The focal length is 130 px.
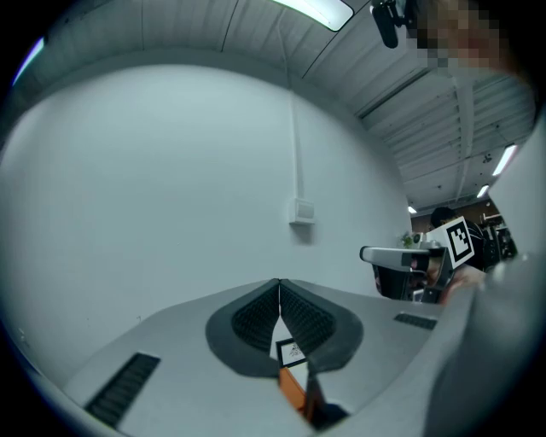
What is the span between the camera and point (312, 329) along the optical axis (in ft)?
0.219

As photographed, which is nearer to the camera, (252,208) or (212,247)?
(212,247)

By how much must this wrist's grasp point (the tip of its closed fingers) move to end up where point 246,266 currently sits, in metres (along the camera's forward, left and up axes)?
(0.267, 0.093, -0.098)

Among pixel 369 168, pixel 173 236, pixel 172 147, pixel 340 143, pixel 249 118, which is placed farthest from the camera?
pixel 369 168

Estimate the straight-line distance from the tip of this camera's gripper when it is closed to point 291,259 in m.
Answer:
0.350

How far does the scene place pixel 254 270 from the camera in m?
0.384

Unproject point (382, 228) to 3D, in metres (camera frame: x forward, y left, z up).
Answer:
(0.788, -0.798, -0.079)

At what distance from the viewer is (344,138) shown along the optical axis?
0.795m

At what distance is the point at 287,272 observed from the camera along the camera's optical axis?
1.396 ft

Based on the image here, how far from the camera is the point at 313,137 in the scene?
24.91 inches

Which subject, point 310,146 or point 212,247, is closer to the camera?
point 212,247

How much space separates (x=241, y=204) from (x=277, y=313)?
351mm

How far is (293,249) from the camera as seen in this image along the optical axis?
0.455 meters

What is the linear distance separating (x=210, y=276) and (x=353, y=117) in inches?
69.37

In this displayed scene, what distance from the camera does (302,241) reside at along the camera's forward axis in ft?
1.556

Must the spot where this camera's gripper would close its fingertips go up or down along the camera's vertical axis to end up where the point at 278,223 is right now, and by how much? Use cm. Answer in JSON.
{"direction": "up", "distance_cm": 3.4}

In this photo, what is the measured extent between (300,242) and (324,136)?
26.33 inches

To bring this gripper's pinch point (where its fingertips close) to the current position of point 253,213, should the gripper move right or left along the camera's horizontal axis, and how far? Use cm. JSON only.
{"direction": "left", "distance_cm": 7.6}

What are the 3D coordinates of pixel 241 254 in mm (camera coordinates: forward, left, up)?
(378, 100, -113)

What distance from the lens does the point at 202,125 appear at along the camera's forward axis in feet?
1.294

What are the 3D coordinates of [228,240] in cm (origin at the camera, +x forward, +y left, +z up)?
(37.0, 13.9, -6.8)

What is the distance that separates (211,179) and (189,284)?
1.060 feet

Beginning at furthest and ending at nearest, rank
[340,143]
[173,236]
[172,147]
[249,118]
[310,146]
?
1. [340,143]
2. [310,146]
3. [249,118]
4. [172,147]
5. [173,236]

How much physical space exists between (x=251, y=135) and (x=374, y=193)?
93.9 centimetres

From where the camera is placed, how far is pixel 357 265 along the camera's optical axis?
1.952ft

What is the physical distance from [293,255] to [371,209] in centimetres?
68.8
